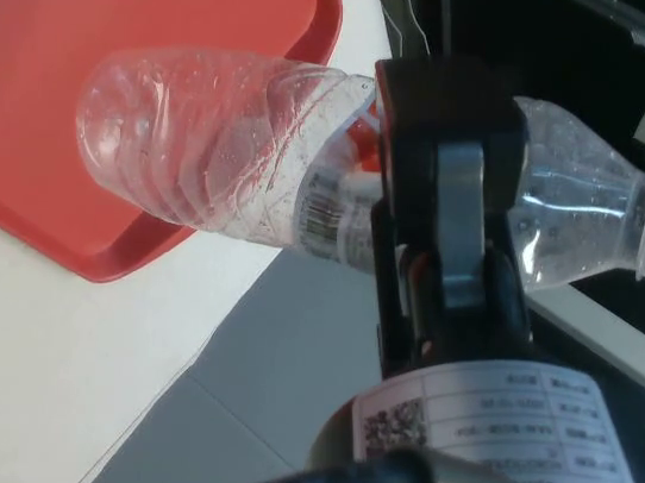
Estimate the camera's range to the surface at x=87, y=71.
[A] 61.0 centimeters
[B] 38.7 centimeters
[B] 38.7 centimeters

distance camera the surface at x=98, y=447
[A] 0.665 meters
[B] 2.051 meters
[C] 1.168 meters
[A] 0.665 meters

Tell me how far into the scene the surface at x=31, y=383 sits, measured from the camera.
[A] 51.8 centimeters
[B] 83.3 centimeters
[A] 51.8 centimeters

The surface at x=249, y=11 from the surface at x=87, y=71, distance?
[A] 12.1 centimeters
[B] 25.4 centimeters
[A] 12.1 centimeters

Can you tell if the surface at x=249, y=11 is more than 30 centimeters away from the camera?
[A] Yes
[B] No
[A] Yes

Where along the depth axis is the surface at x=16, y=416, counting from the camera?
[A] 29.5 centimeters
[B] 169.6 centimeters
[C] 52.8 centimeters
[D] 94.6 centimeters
[C] 52.8 centimeters

